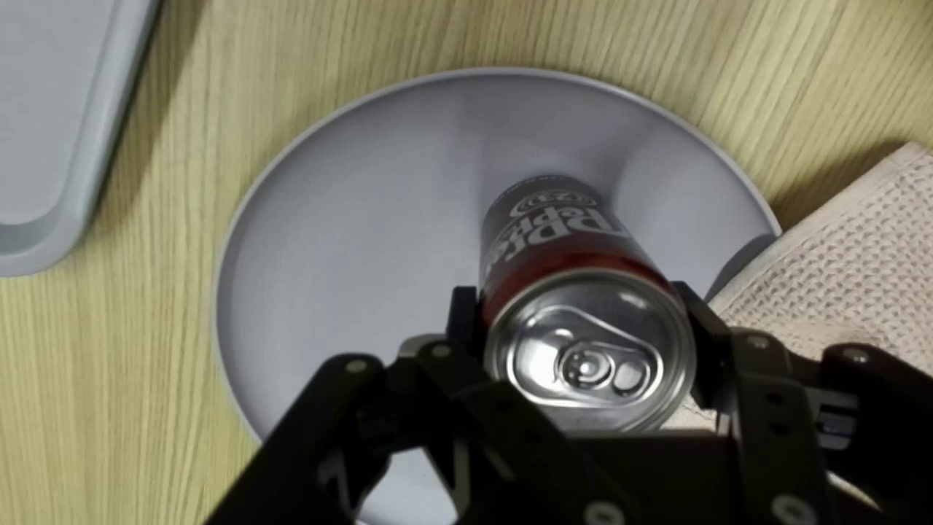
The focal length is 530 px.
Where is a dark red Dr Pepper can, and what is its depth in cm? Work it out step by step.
Pixel: (584, 316)
Endpoints: (481, 305), (680, 301)
Span in pixels = √((680 - 481)² + (305 - 301)²) = 199 px
True span ≈ 5.1 cm
Depth = focal length × true span / span in pixels = 530 × 5.1 / 199 = 13.6 cm
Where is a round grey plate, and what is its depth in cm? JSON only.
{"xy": [351, 252], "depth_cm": 24.2}
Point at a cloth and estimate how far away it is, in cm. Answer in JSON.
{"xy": [834, 289], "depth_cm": 20.3}
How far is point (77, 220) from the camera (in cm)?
22.7
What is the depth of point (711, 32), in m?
0.20
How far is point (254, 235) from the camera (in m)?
0.23
